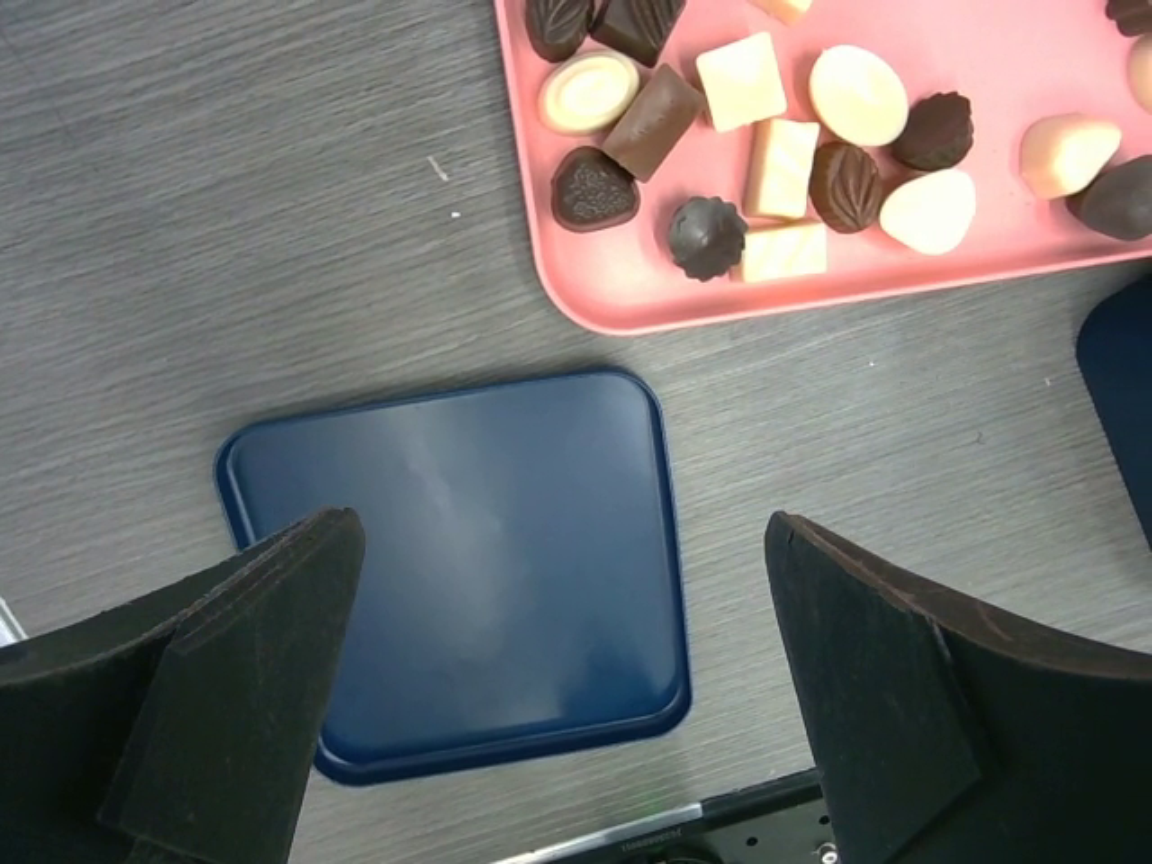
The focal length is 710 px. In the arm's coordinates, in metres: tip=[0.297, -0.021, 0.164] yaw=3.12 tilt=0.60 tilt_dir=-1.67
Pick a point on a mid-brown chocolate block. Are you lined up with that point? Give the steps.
Mid-brown chocolate block: pixel (666, 108)
Going straight down, the gripper lands at: (545, 383)
Error right in the image: about 0.043 m
Error up in the image: about 0.101 m
Image right, in the arm's axes = (cos(yaw), sin(yaw)) = (cos(3.12), sin(3.12)) = (-1.000, 0.022)
Image up, in the arm's axes = (-sin(yaw), cos(yaw)) = (-0.022, -1.000)
Move = error right * image right + error up * image up = 0.043 * (-1.000, 0.022) + 0.101 * (-0.022, -1.000) = (-0.045, -0.100) m
New position = tip + move = (0.297, -0.021) + (-0.045, -0.100) = (0.252, -0.121) m
Distance to move = sqrt((-0.045)^2 + (-0.100)^2) = 0.110 m
Lined up (within 0.02 m)? 0.110 >= 0.02, so no
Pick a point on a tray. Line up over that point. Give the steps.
Tray: pixel (1030, 62)
Going straight down, the gripper lands at: (545, 383)
Error right in the image: about 0.185 m
Error up in the image: about 0.123 m
Image right, in the arm's axes = (cos(yaw), sin(yaw)) = (cos(3.12), sin(3.12)) = (-1.000, 0.022)
Image up, in the arm's axes = (-sin(yaw), cos(yaw)) = (-0.022, -1.000)
Move = error right * image right + error up * image up = 0.185 * (-1.000, 0.022) + 0.123 * (-0.022, -1.000) = (-0.188, -0.119) m
New position = tip + move = (0.297, -0.021) + (-0.188, -0.119) = (0.109, -0.140) m
Distance to move = sqrt((-0.188)^2 + (-0.119)^2) = 0.222 m
Lined up before moving (within 0.02 m)? 0.222 >= 0.02, so no
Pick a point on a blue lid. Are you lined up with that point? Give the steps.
Blue lid: pixel (517, 621)
Going straight down, the gripper lands at: (545, 383)
Error right in the image: about -0.014 m
Error up in the image: about -0.115 m
Image right, in the arm's axes = (cos(yaw), sin(yaw)) = (cos(3.12), sin(3.12)) = (-1.000, 0.022)
Image up, in the arm's axes = (-sin(yaw), cos(yaw)) = (-0.022, -1.000)
Move = error right * image right + error up * image up = -0.014 * (-1.000, 0.022) + (-0.115) * (-0.022, -1.000) = (0.017, 0.115) m
New position = tip + move = (0.297, -0.021) + (0.017, 0.115) = (0.314, 0.094) m
Distance to move = sqrt(0.017^2 + 0.115^2) = 0.116 m
Lined up (within 0.02 m)? 0.116 >= 0.02, so no
